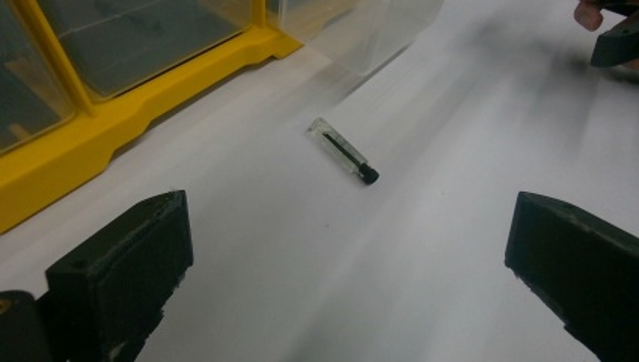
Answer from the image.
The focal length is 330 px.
The distance of the surface at column 323, row 242 from the vial at column 344, row 148 is about 5.8 cm.
Relative to the camera, the surface at column 279, row 284 sits at a depth of 14.7 cm.
Between the surface at column 279, row 284 and the surface at column 312, row 85, the distance is 14.2 cm.
From the viewpoint of this photo, the vial at column 344, row 148 is 19.1 cm away.
Between the surface at column 47, row 186 and the surface at column 577, row 243, the distance is 19.5 cm.
Along the camera's viewing axis, the surface at column 47, row 186 is 14.7 cm out.
The distance of the surface at column 205, row 79 from the surface at column 106, row 136 is about 6.6 cm.
When the surface at column 312, row 85 and the surface at column 205, row 79 are compared by distance to the camera, the closer is the surface at column 205, row 79.
